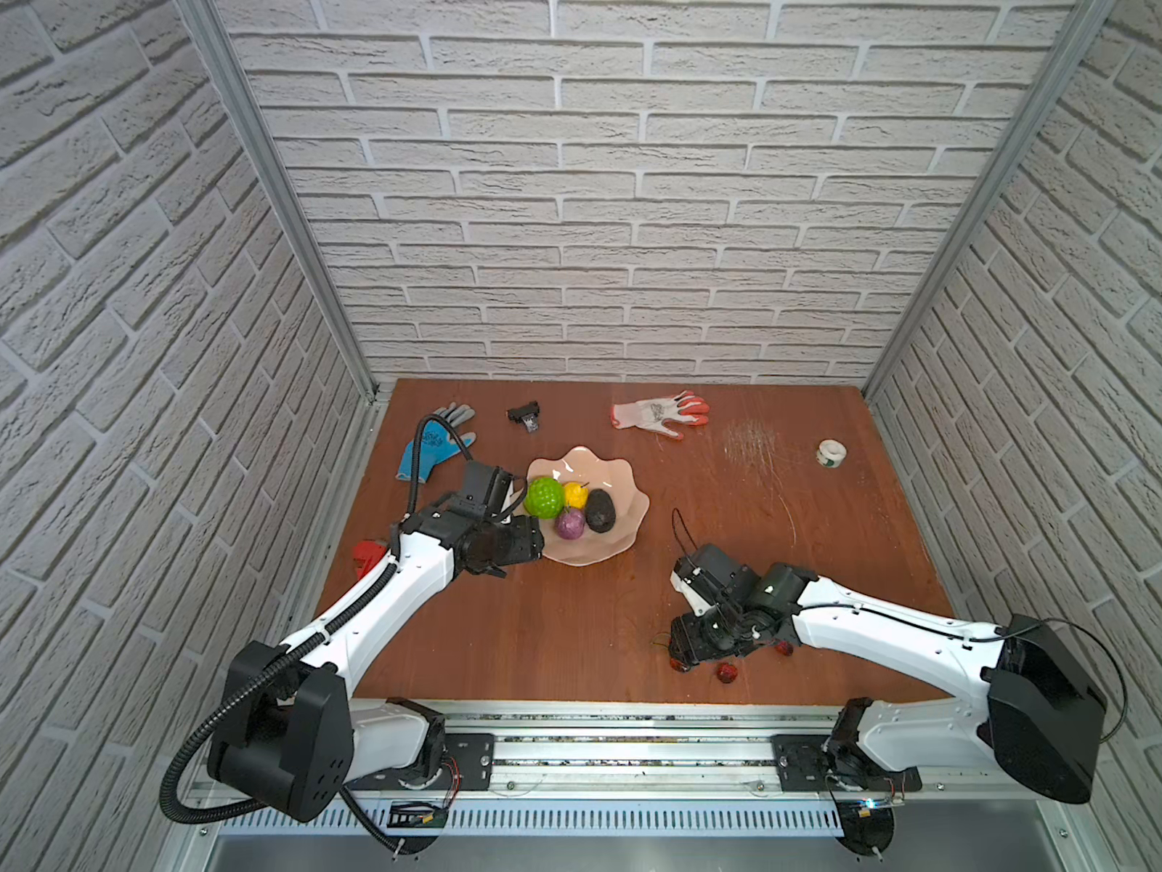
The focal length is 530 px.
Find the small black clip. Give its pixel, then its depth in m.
(529, 416), 1.165 m
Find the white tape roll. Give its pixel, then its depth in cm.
(831, 453), 110.2 cm
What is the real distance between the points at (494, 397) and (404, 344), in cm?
23.1
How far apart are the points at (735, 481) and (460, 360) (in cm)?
67.6
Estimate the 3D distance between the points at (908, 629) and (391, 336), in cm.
108.9
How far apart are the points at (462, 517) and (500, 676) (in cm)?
35.8
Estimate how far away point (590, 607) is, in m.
0.910
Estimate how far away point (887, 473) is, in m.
1.118
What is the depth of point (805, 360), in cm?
124.4
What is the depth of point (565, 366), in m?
1.239
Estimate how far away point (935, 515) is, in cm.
105.5
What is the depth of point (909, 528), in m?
1.025
